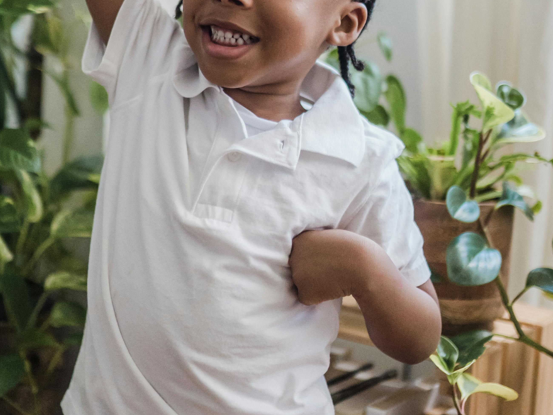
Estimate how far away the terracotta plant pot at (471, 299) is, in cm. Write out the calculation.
Opposite edges: (443, 201), (443, 331)
Real span ≈ 14.7 cm
Span in pixels = 331 − 201 = 130 px
Focal length ≈ 1070 px
Distance = focal length × real span / span in pixels = 1070 × 14.7 / 130 = 121.0 cm
